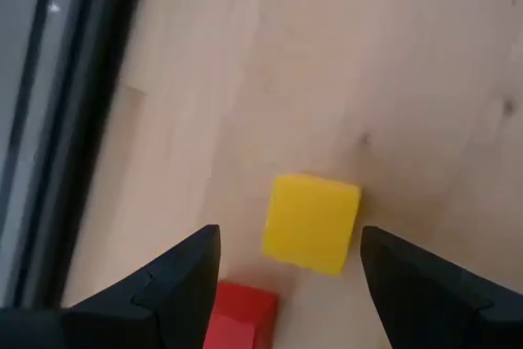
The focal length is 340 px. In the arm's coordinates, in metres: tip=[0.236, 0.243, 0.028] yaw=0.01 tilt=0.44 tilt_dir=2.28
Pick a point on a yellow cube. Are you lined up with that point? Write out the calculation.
Yellow cube: pixel (313, 224)
Spot straight below the gripper: (297, 242)
Gap right in the picture ≈ 0.005 m
Gap up in the picture ≈ 0.007 m
Picture right, in the arm's axes = (cos(yaw), sin(yaw)) = (cos(0.01), sin(0.01)) = (1.000, 0.010)
Picture up, in the arm's axes = (-sin(yaw), cos(yaw)) = (-0.010, 1.000)
Move = gap right · picture right + gap up · picture up = 0.005 · (1.000, 0.010) + 0.007 · (-0.010, 1.000) = (0.005, 0.007) m
Target = tip + move = (0.236, 0.243) + (0.005, 0.007) = (0.241, 0.250) m
Length of the move = √(0.005² + 0.007²) = 0.009 m
Lined up (within 0.02 m)? 0.009 < 0.02, so yes
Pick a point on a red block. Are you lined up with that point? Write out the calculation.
Red block: pixel (237, 327)
Spot straight below the gripper: (297, 242)
Gap right in the picture ≈ -0.023 m
Gap up in the picture ≈ -0.034 m
Picture right, in the arm's axes = (cos(yaw), sin(yaw)) = (cos(0.01), sin(0.01)) = (1.000, 0.010)
Picture up, in the arm's axes = (-sin(yaw), cos(yaw)) = (-0.010, 1.000)
Move = gap right · picture right + gap up · picture up = -0.023 · (1.000, 0.010) + (-0.034) · (-0.010, 1.000) = (-0.023, -0.034) m
Target = tip + move = (0.236, 0.243) + (-0.023, -0.034) = (0.213, 0.209) m
Length of the move = √((-0.023)² + (-0.034)²) = 0.041 m
Lined up (within 0.02 m)? 0.041 ≥ 0.02, so no
